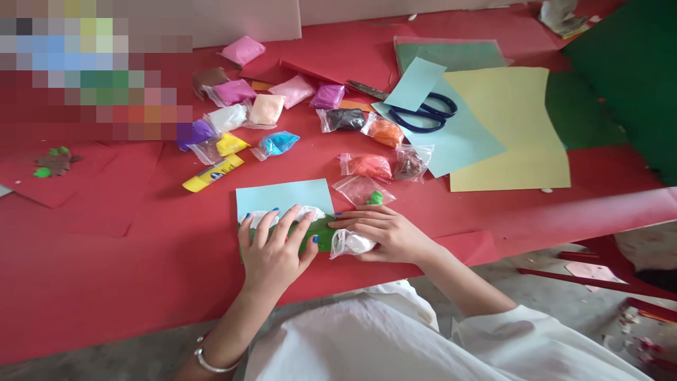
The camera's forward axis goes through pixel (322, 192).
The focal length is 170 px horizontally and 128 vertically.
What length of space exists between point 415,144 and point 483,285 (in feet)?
0.904

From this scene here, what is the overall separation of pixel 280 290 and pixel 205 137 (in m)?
0.313

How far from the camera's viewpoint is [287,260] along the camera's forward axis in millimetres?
206

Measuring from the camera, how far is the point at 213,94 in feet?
0.928

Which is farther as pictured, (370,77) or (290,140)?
(370,77)

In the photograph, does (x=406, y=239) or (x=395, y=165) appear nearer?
(x=406, y=239)

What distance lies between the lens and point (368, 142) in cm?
29.4

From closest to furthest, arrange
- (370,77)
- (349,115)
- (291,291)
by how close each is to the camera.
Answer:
(291,291) → (349,115) → (370,77)

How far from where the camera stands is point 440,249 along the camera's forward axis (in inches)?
9.00

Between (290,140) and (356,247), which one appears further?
(290,140)

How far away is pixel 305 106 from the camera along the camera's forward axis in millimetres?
302

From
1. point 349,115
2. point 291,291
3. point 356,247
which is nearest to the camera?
point 356,247

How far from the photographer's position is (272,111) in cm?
28.5

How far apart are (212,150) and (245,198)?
11.4cm

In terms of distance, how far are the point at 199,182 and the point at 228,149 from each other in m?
0.082

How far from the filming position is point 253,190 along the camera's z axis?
0.275 metres

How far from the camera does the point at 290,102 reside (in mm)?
294

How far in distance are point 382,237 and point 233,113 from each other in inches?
13.28

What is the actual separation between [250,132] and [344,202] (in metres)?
0.229

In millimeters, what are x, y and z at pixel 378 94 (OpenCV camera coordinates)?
(100, -232, 306)

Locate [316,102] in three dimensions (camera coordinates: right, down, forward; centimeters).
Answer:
(-1.0, -19.8, 28.5)

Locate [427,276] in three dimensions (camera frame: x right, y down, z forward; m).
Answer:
(0.145, 0.153, 0.236)

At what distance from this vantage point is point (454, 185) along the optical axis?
0.920 feet
